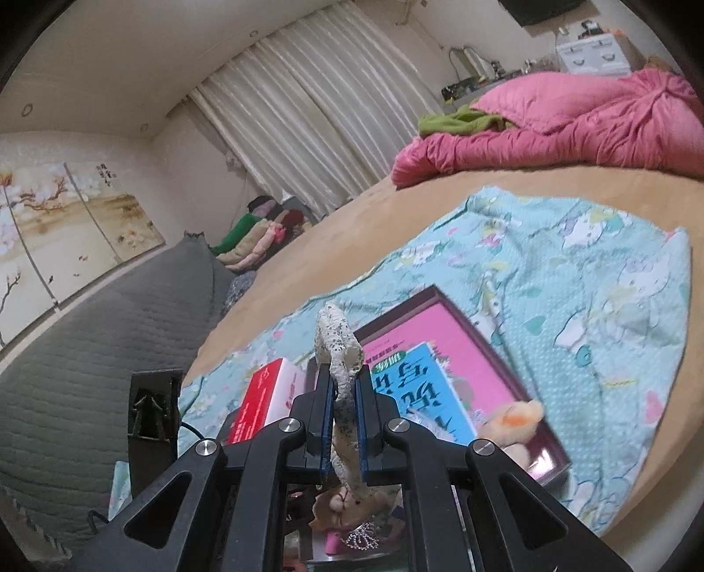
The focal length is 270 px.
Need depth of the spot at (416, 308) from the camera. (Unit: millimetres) 389 millimetres
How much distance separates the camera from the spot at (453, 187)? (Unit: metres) 0.752 metres
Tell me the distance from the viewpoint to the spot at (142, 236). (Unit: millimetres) 1523 millimetres
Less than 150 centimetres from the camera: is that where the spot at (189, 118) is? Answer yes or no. no
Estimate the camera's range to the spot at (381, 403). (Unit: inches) 3.7 inches
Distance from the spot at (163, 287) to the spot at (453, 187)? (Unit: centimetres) 145.1 centimetres
